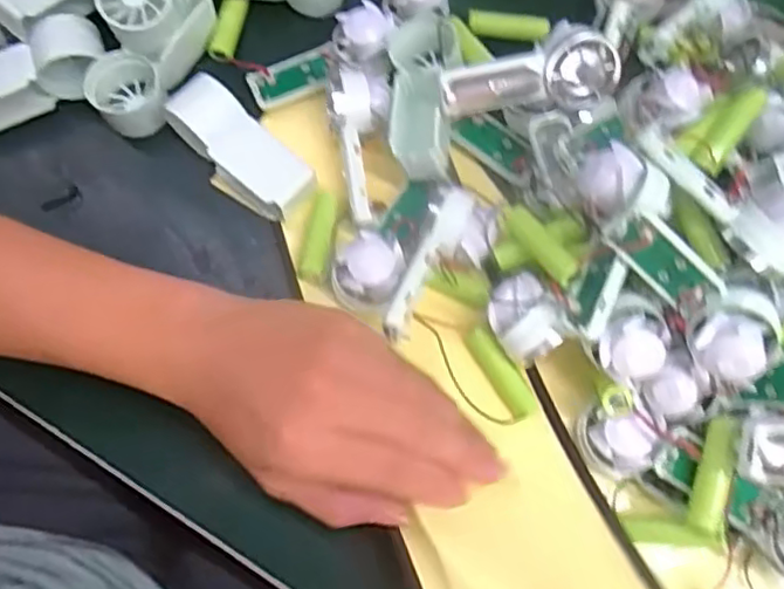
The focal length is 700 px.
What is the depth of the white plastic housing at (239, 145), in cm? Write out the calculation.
Endpoints: (174, 92), (293, 206)
True size ≈ 9.2 cm
Apparent size = sqrt((293 - 174)^2 + (206 - 92)^2) = 165 px
Distance from the camera = focal length * true size / apparent size = 700 * 9.2 / 165 = 39.0 cm
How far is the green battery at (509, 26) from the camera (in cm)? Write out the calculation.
Endpoints: (468, 23), (550, 30)
True size ≈ 5.2 cm
Apparent size = sqrt((550 - 468)^2 + (30 - 23)^2) = 82 px
Distance from the camera = focal length * true size / apparent size = 700 * 5.2 / 82 = 44.4 cm
